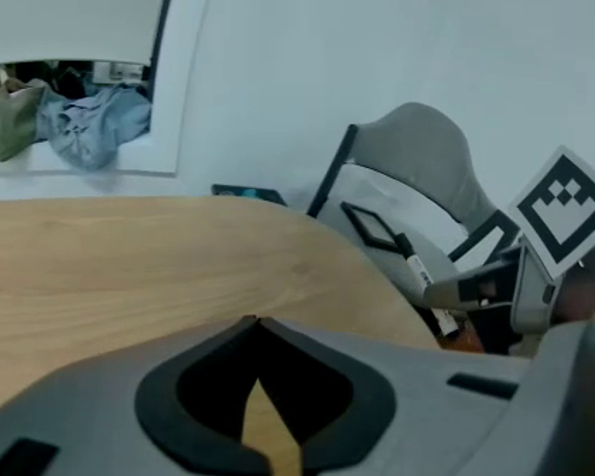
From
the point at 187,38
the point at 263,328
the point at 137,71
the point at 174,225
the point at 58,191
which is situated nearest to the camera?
the point at 263,328

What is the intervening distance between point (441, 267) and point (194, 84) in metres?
0.84

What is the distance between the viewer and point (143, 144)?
20.48 inches

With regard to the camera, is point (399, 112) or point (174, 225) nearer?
point (174, 225)

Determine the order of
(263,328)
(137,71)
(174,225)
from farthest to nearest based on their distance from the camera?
(137,71), (174,225), (263,328)

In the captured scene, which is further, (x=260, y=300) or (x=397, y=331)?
(x=397, y=331)

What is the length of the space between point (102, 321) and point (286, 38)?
0.83 metres

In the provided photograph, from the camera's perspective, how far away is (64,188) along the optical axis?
1.460ft

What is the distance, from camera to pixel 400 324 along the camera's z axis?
0.923 ft

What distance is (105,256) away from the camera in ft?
0.57

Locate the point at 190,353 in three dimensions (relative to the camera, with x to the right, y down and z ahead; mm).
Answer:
(-37, 44, 68)

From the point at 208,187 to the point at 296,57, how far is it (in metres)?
0.57

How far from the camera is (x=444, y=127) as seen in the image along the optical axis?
0.62 m

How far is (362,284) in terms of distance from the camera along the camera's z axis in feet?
1.03

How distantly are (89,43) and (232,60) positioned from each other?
51.1 cm

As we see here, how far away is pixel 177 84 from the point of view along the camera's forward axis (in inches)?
18.01

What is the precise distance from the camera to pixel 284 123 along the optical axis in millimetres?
743

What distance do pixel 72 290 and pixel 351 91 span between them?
1.03 metres

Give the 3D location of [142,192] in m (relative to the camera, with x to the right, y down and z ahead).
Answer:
(-0.550, -0.154, 0.627)

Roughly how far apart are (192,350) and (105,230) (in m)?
0.23

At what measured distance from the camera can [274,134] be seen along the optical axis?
75.7 cm

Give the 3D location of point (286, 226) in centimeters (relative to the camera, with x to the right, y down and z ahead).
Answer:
(-1.8, -1.8, 35.2)

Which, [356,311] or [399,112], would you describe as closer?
[356,311]
